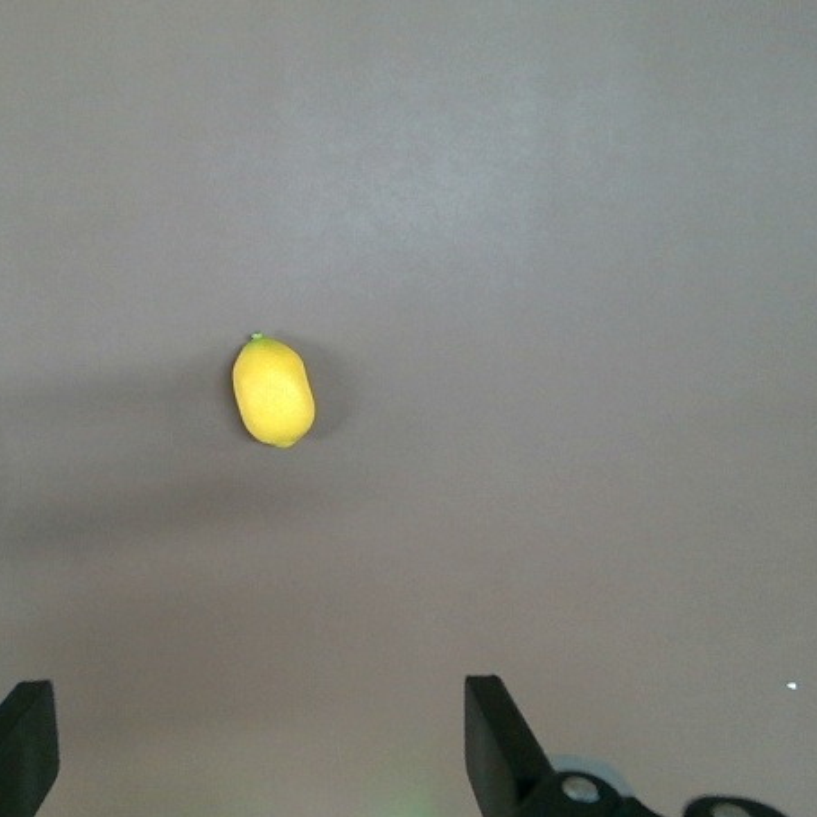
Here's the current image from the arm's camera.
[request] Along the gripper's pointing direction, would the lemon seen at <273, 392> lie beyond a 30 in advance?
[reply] No.
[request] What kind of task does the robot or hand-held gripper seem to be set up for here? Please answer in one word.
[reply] Grasping
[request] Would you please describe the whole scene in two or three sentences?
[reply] A yellow lemon with a small green tip rests on a plain grey surface, left of the centre of the view. Two dark gripper fingers reach in from the bottom edge, and a tiny white speck lies toward the lower right. The rest of the surface is bare, with soft shadows and a pale sheen.
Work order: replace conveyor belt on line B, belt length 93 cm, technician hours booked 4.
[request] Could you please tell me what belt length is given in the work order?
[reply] 93 cm
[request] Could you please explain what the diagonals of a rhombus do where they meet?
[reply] The diagonals of a rhombus bisect each other at right angles.
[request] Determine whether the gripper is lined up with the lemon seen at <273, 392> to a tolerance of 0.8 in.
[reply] No.
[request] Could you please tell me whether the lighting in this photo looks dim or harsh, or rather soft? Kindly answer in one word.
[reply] Soft
